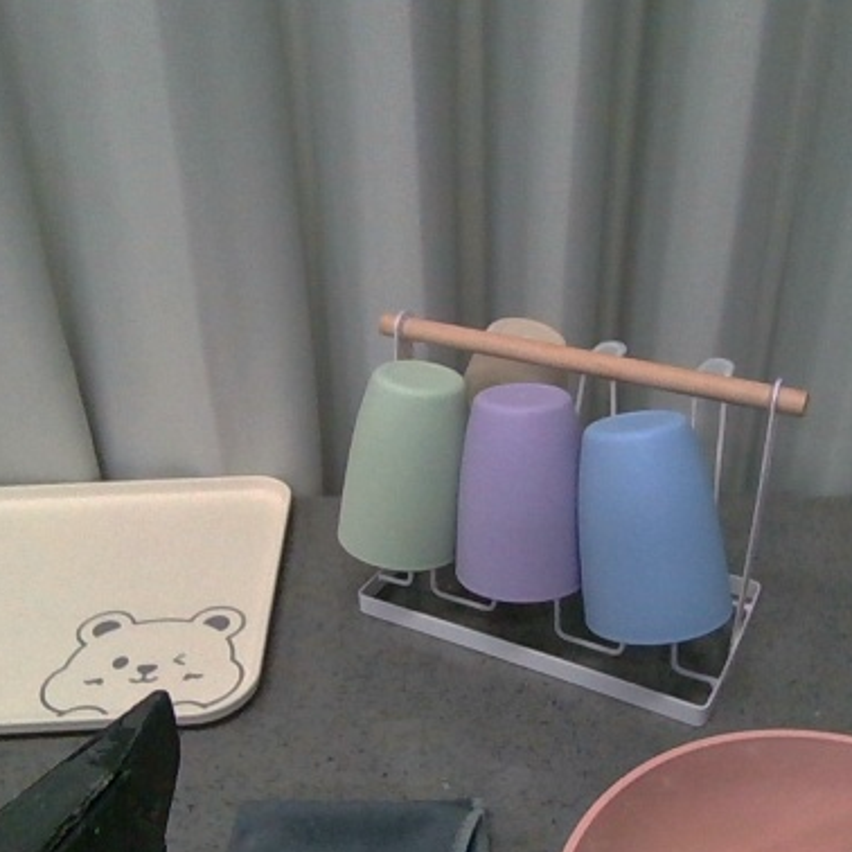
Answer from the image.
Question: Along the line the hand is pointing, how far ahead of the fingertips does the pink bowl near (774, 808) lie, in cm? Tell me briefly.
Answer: To be level with the pink bowl near (774, 808), the gripper must still advance 17.8 cm.

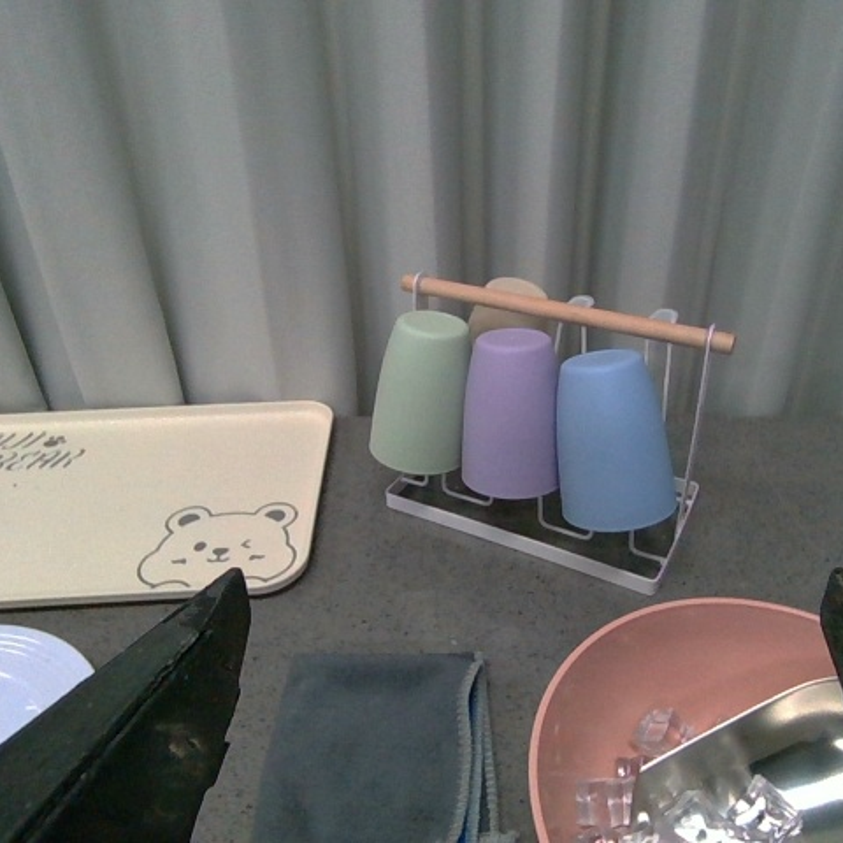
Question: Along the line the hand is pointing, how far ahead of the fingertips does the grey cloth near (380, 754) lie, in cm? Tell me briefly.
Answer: To be level with the grey cloth near (380, 754), the gripper must still advance 16.6 cm.

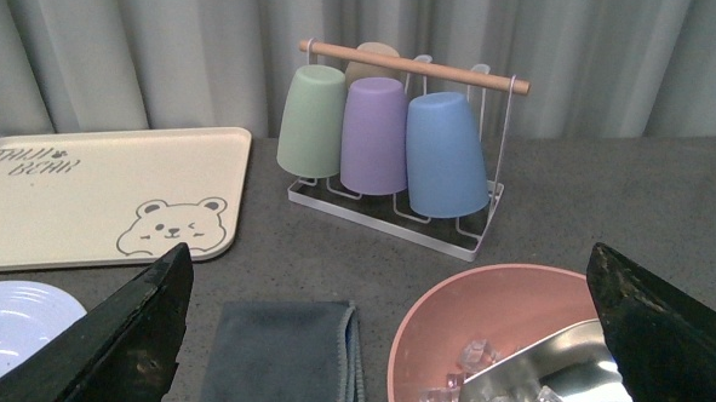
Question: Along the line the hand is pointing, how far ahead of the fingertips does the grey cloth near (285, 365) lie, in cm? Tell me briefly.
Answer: To be level with the grey cloth near (285, 365), the gripper must still advance 17.1 cm.

